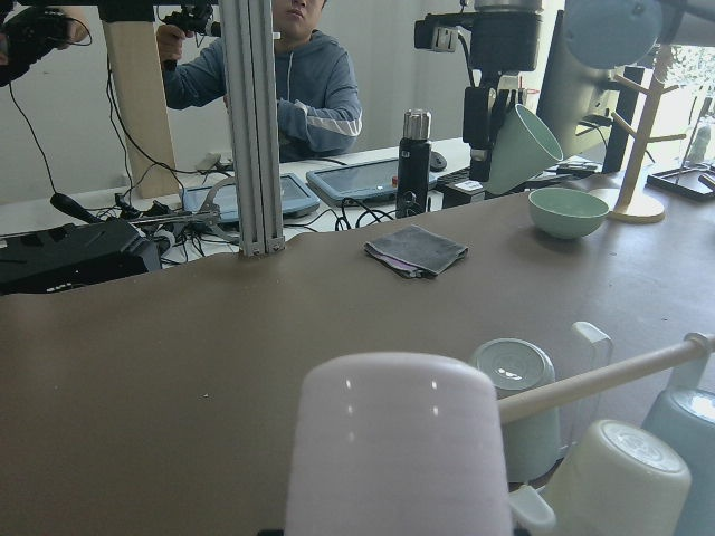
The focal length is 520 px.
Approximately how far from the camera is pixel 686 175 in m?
1.163

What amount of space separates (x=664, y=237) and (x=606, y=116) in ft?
1.523

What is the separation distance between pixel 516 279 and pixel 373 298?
0.734 ft

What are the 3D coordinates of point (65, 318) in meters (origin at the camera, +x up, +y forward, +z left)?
(-0.061, 0.660, 0.372)

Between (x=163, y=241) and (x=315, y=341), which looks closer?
(x=315, y=341)

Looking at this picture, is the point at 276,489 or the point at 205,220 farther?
the point at 205,220

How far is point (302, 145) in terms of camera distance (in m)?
1.548

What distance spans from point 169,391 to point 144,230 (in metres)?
0.573

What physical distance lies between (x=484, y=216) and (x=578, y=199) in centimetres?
16.8

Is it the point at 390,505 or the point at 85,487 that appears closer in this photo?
the point at 390,505

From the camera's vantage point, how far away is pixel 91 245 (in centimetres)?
79.8

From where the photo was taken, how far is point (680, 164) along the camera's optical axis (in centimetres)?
124.2

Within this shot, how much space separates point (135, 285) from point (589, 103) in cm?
103.2

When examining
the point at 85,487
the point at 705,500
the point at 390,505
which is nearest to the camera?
the point at 390,505

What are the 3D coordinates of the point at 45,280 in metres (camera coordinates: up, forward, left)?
(-0.014, 0.730, 0.440)

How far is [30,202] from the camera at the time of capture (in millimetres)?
1252

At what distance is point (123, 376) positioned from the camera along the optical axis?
1.870 feet

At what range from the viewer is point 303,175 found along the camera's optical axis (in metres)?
1.430

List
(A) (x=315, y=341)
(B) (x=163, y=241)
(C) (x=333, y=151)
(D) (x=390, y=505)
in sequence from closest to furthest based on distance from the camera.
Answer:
(D) (x=390, y=505)
(A) (x=315, y=341)
(B) (x=163, y=241)
(C) (x=333, y=151)

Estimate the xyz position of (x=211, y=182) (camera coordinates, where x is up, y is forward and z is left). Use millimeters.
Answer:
(232, 1361, 383)

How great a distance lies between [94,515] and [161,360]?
7.81 inches

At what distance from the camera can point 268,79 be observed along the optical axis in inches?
27.60

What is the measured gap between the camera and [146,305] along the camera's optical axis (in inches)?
27.30
